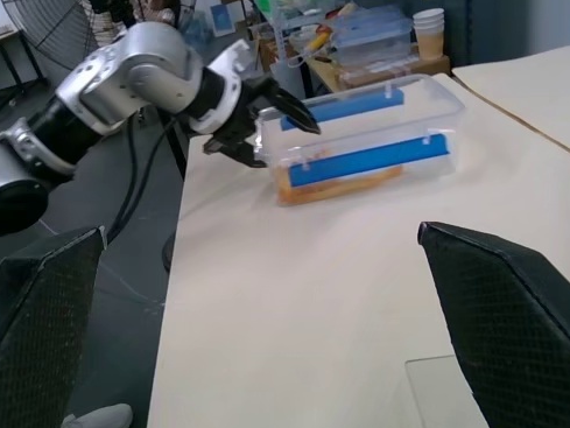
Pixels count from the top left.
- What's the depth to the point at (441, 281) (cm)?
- From the viewpoint of this photo, the point at (441, 281) is 9.8 centimeters away.
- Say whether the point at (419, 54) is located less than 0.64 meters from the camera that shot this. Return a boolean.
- False
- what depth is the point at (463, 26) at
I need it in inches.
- Looking through the camera, the point at (463, 26) is about 37.1 inches away.
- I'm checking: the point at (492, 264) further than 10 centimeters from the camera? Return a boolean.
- False
